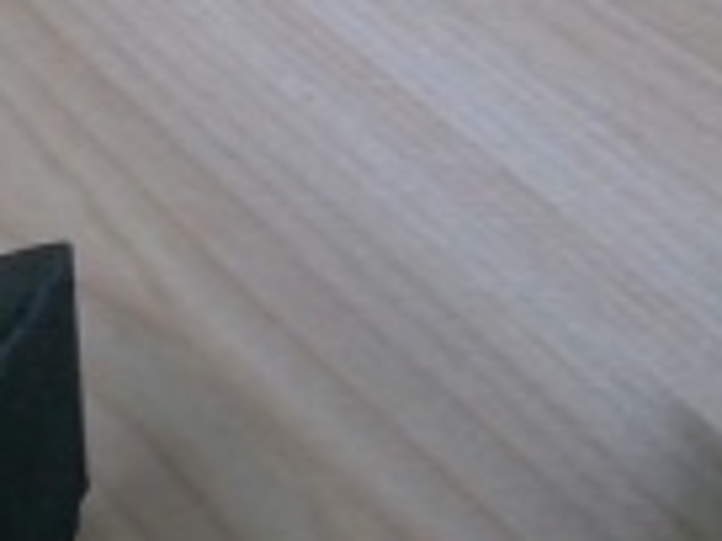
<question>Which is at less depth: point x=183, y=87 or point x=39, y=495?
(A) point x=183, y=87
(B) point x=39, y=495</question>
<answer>B</answer>
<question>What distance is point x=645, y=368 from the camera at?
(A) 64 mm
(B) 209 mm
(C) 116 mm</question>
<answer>C</answer>
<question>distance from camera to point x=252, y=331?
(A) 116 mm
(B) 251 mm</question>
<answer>A</answer>
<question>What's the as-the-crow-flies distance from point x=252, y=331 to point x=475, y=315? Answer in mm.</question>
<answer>23 mm.</answer>
